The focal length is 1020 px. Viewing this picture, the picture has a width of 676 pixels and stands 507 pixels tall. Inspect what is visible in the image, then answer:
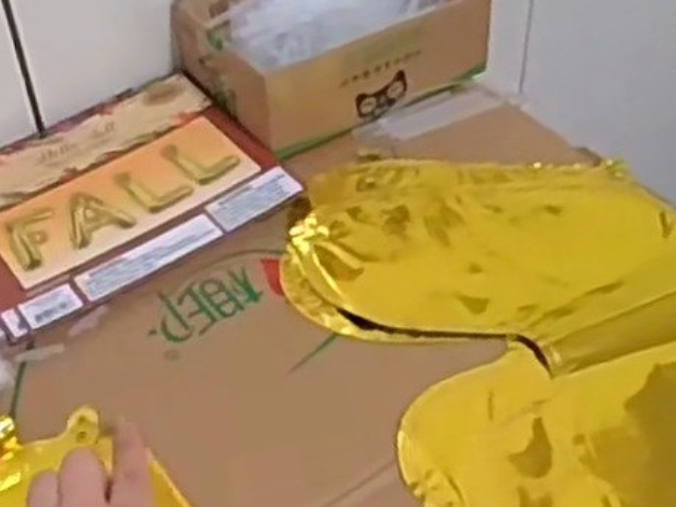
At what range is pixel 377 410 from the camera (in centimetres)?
53.1

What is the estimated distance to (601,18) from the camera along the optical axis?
142.8 centimetres

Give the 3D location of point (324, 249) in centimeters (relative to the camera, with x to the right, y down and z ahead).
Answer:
(-0.8, -0.2, 61.3)

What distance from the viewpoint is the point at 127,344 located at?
57.0 cm

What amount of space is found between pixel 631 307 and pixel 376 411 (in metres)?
0.15

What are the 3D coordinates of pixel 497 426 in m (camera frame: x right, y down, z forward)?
(0.077, 0.085, 0.523)

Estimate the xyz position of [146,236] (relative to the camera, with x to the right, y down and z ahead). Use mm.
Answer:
(-117, -10, 617)

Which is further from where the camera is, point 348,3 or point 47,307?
point 348,3

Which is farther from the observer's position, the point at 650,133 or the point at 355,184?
the point at 650,133

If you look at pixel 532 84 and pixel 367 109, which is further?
pixel 532 84

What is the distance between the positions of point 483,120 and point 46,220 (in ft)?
0.98

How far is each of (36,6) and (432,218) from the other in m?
0.29

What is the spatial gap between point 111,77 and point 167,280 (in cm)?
20.6

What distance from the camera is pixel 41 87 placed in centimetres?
68.7

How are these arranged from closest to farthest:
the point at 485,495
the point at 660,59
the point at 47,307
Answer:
the point at 485,495, the point at 47,307, the point at 660,59

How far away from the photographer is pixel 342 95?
0.68 metres

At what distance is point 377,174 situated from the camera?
66.0cm

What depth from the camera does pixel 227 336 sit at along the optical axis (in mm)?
572

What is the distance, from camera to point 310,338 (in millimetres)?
570

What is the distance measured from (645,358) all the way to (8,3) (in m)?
0.43

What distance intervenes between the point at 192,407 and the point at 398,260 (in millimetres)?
153

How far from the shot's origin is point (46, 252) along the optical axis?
60.7 cm

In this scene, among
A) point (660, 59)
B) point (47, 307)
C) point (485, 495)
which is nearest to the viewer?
point (485, 495)
